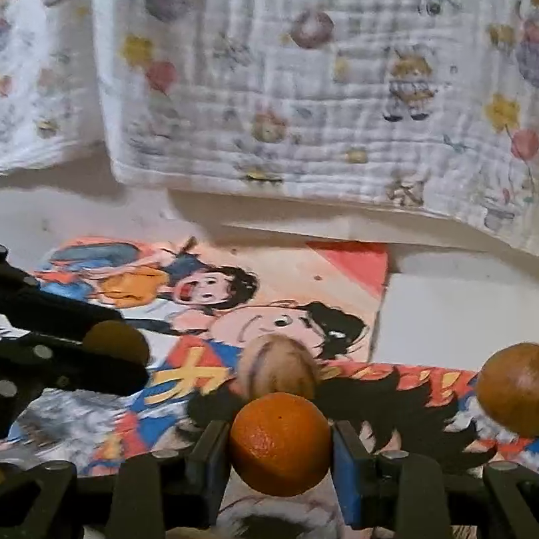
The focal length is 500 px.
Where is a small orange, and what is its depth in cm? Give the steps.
Position in the image: (280, 437)
Edge pixels: (280, 392), (280, 496)
Size in the image = 496 - 392 = 104 px
Physical size ≈ 3.0 cm
Depth = focal length · physical size / size in the image = 500 · 3.0 / 104 = 14.4 cm
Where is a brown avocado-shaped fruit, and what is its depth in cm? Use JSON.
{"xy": [528, 386], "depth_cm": 24.1}
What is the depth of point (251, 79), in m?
0.386
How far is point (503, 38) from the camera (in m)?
0.306
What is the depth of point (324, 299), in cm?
42.5
